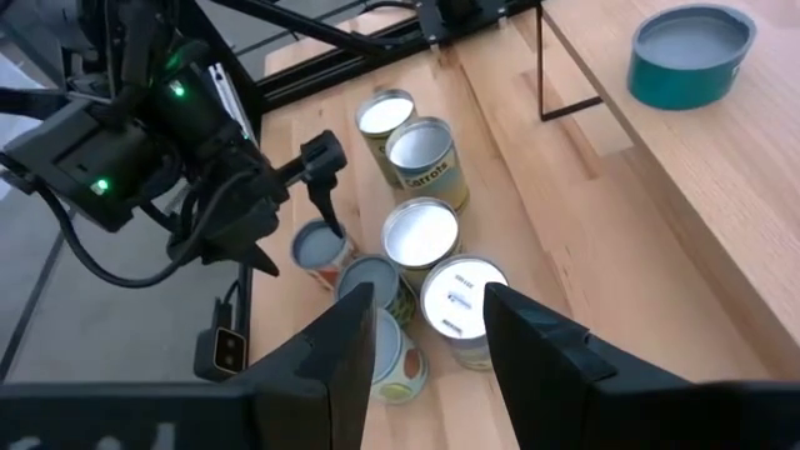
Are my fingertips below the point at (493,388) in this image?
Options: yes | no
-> no
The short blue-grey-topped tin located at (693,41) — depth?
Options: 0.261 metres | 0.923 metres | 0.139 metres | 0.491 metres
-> 0.261 metres
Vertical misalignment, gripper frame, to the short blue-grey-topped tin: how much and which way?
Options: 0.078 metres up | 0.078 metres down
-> 0.078 metres up
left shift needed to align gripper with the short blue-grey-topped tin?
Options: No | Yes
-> No
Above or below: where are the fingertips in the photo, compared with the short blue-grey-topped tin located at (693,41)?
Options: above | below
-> below
